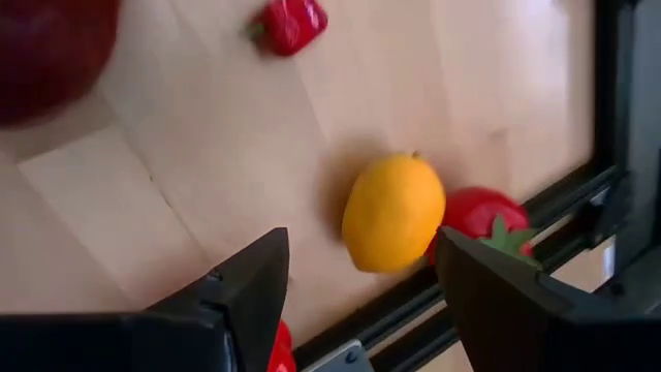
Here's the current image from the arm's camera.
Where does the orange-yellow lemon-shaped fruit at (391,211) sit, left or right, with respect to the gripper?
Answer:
Right
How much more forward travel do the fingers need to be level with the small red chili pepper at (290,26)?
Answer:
3.2 inches
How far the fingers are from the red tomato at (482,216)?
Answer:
5.5 inches
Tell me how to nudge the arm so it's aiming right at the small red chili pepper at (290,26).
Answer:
Left 1.2 inches / up 2.8 inches
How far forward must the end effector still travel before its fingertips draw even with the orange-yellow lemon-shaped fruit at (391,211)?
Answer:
3.0 inches
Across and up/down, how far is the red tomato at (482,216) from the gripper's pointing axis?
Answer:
Right 3.5 inches / down 1.5 inches
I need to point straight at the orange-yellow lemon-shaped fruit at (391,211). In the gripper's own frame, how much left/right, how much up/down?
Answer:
Right 1.0 inches / down 1.0 inches
